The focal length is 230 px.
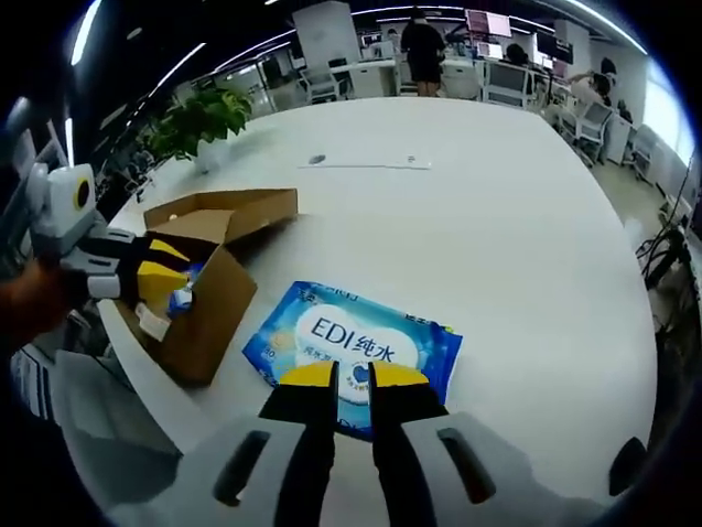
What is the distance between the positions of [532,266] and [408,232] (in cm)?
17.5

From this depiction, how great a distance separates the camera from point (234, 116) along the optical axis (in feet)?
1.803

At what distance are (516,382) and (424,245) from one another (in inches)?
7.66

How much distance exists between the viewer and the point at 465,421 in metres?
0.050

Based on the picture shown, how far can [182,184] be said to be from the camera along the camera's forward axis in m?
0.687

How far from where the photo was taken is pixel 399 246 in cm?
28.8

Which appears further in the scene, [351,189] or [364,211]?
[351,189]

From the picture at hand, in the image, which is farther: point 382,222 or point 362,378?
point 382,222

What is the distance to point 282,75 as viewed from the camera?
4085mm

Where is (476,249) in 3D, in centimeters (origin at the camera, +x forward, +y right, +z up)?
(26.0, 15.7, 1.7)

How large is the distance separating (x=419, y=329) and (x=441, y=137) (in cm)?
47.7

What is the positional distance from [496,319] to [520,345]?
0.041 meters

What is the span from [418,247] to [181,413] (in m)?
0.385

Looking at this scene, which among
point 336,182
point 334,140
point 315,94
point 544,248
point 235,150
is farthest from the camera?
point 315,94

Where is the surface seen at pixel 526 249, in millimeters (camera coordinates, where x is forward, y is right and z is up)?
(241, 230, 17)

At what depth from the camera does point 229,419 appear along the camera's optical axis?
0.188 metres

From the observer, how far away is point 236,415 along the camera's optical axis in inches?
7.56

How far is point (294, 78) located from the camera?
3.908 m

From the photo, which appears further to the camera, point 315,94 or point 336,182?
point 315,94

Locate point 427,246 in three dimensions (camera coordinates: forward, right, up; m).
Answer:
(0.279, 0.095, 0.021)

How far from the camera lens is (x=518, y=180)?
32.4cm

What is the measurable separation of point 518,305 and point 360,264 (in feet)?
0.639

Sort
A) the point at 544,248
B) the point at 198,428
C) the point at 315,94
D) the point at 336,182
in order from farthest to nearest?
the point at 315,94, the point at 336,182, the point at 544,248, the point at 198,428
